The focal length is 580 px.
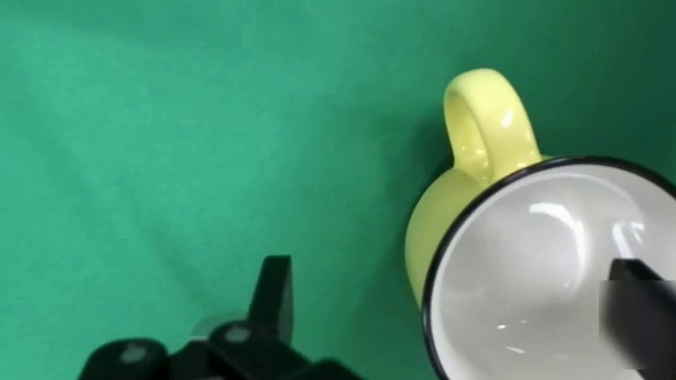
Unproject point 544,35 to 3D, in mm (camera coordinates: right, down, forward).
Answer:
(89, -66, 253)

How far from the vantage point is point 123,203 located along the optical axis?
0.863 ft

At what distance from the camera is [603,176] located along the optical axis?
0.191 meters

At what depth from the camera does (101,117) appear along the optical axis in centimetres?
25.7

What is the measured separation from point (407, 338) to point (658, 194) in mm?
134

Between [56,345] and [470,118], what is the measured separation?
0.705 ft

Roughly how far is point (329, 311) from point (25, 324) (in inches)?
5.59

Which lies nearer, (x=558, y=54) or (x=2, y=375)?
(x=558, y=54)

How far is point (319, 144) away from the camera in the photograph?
0.259m

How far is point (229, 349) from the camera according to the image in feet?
0.356

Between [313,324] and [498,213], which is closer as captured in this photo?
[498,213]

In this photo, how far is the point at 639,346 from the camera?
13.9cm

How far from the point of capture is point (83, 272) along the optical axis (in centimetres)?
26.8

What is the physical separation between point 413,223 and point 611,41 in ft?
0.381

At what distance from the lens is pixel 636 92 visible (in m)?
0.257

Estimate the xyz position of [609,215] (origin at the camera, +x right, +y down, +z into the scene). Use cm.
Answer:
(10.7, 1.0, 23.0)

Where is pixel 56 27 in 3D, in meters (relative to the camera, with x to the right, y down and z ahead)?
(-0.118, -0.068, 0.250)

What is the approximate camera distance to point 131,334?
0.273 m

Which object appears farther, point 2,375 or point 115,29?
point 2,375

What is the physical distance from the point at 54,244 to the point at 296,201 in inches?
4.39

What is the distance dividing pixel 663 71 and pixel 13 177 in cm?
28.9
